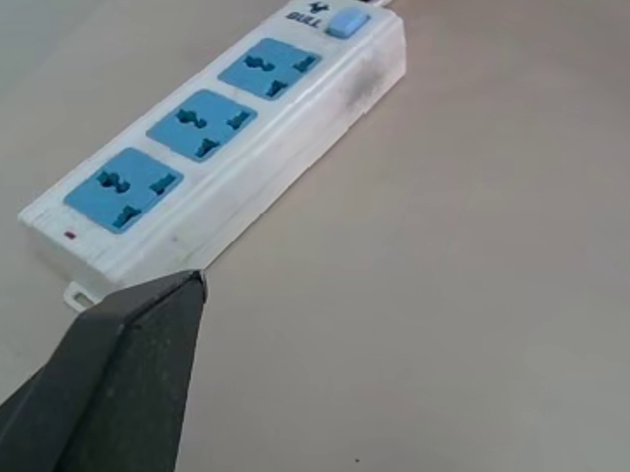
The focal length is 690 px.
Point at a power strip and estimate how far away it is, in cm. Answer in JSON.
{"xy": [165, 196], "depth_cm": 25.2}
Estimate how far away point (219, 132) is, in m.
0.27
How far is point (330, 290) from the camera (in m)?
0.26
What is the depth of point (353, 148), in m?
0.30
